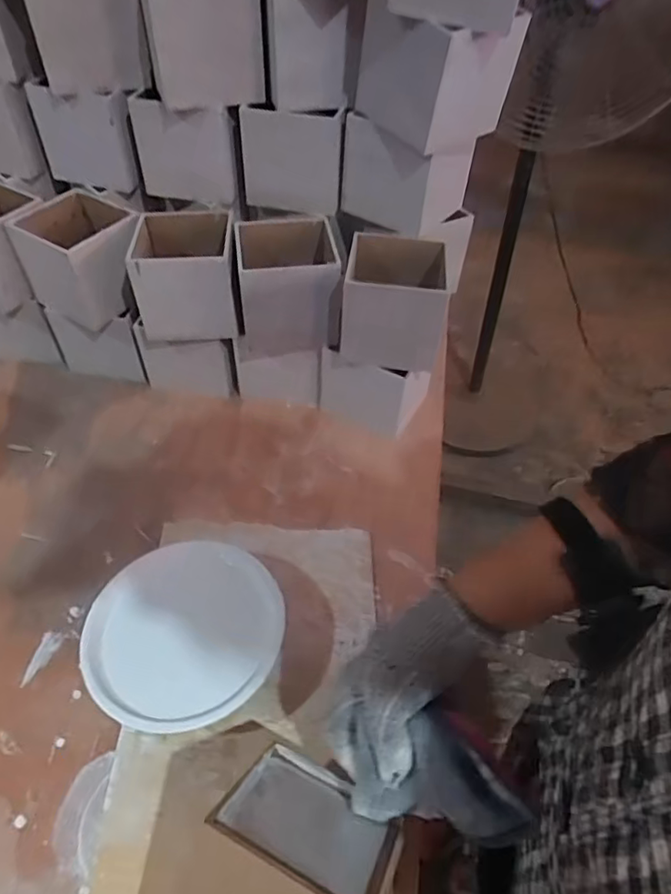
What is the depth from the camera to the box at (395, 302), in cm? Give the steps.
Edge pixels: (395, 235), (395, 370)
Actual size across the view ≈ 15.7 cm
Apparent size = 370 - 235 = 135 px
Focal length ≈ 580 px
Depth = focal length × actual size / apparent size = 580 × 15.7 / 135 = 67.5 cm
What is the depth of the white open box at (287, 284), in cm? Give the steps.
Edge pixels: (287, 216), (287, 352)
Actual size across the view ≈ 16.3 cm
Apparent size = 352 - 216 = 136 px
Depth = focal length × actual size / apparent size = 580 × 16.3 / 136 = 69.5 cm
